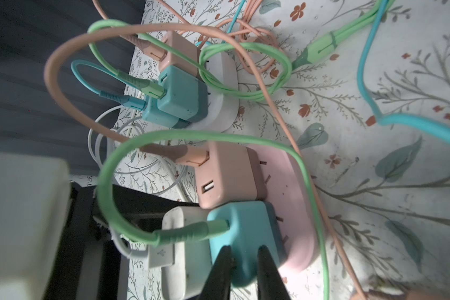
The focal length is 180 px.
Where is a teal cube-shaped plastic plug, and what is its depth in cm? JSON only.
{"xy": [253, 231], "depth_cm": 10.2}
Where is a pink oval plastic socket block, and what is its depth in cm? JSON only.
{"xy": [287, 195], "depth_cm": 12.8}
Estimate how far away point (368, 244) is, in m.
0.120
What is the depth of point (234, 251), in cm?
9.4
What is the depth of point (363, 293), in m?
0.112
